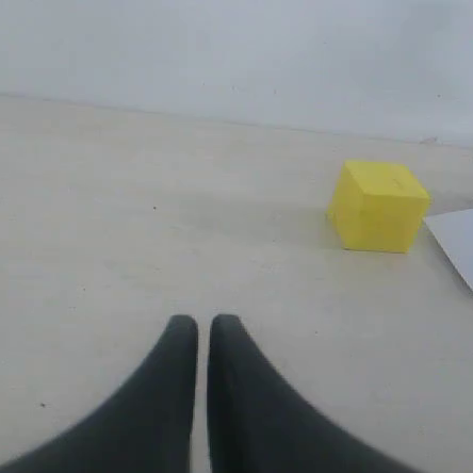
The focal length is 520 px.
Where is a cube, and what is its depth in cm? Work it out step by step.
Location: (378, 206)
Edge pixels: (330, 203), (428, 210)
Span in pixels = sqrt((428 - 330)**2 + (210 - 203)**2) = 98 px
Actual span ~ 9.1 cm
Distance = focal length * actual span / span in pixels = 520 * 9.1 / 98 = 48.3 cm
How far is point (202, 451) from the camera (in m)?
0.291
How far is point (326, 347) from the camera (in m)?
0.369
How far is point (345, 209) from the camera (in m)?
0.482
